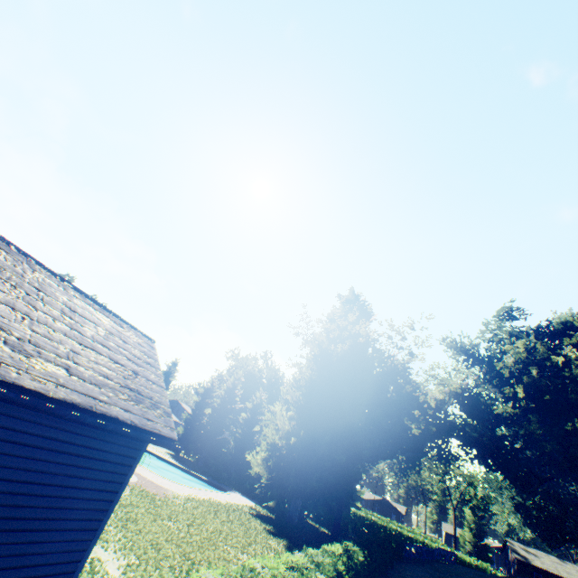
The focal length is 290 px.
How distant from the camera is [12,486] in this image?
4.64 m

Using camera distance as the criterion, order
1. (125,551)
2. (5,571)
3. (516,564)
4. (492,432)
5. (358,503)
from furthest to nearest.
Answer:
1. (358,503)
2. (516,564)
3. (492,432)
4. (125,551)
5. (5,571)

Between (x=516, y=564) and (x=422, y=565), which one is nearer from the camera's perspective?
(x=422, y=565)

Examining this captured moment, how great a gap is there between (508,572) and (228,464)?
52932 millimetres

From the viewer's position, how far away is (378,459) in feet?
152

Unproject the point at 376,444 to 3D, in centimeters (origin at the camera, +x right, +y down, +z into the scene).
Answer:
(1419, 2537, 4706)

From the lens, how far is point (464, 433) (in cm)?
4009

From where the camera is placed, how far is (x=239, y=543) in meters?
14.3

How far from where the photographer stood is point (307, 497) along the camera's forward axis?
24.4 metres

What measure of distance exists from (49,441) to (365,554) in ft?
53.4

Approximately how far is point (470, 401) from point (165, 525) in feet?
139

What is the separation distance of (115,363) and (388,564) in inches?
1072

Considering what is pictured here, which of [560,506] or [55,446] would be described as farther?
[560,506]

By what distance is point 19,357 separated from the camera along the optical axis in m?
4.75

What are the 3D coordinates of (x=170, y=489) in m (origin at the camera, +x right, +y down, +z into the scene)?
(-8.18, 13.78, 19.91)

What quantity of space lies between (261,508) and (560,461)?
31936mm

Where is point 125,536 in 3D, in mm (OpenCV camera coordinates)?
(-5694, 8612, 10039)

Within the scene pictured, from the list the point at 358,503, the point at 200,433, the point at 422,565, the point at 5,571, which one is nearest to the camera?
the point at 5,571

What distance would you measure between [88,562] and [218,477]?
108ft

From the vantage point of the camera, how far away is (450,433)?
41.9 meters

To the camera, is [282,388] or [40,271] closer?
[40,271]

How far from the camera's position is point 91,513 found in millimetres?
5773

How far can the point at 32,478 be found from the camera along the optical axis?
4.88 m
